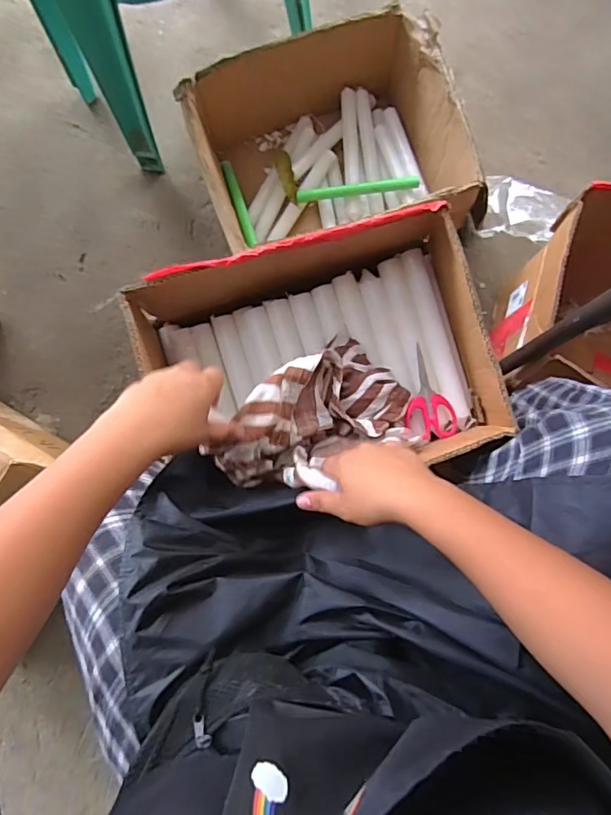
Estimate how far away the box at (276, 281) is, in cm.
56.9
